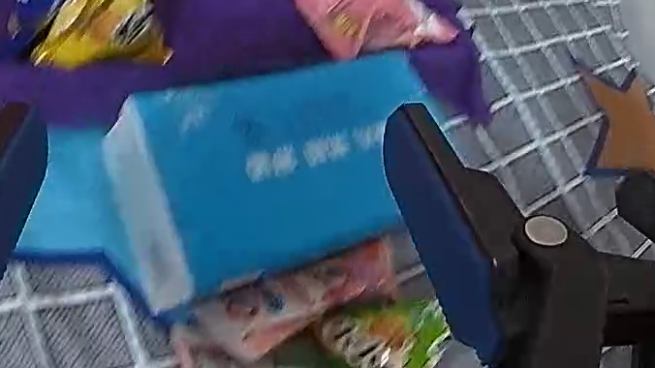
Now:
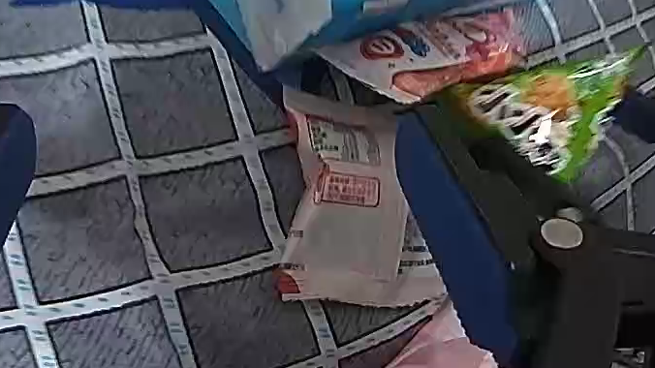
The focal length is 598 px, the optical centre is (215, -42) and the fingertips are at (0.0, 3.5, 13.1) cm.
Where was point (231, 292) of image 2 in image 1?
out of view
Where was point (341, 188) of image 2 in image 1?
out of view
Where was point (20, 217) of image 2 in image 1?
out of view
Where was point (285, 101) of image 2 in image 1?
[174, 335]
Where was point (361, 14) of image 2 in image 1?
[221, 289]
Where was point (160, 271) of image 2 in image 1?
out of view
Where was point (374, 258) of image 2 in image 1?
out of view
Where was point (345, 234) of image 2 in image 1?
out of view
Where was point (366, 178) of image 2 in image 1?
out of view
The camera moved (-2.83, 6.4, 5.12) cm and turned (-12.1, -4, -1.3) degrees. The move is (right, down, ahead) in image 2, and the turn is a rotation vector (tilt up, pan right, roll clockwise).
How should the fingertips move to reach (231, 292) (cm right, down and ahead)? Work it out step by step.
In image 1: out of view, so can't triangulate
Depth ≈ 15.8 cm
Right of the camera ≈ 0.5 cm
Down from the camera ≈ 10.0 cm
Offset = (right, down, depth) - fingertips = (0.5, 10.0, 15.8) - (0.0, 3.5, 13.1) = (0.5, 6.5, 2.7) cm
If I closed now, would that point be between the fingertips? no
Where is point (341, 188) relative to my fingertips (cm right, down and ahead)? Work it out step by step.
In image 1: out of view, so can't triangulate
Depth ≈ 17.0 cm
Right of the camera ≈ 3.9 cm
Down from the camera ≈ 7.0 cm
Offset = (right, down, depth) - fingertips = (3.9, 7.0, 17.0) - (0.0, 3.5, 13.1) = (3.9, 3.5, 3.9) cm
If I closed now, would that point be between the fingertips? no
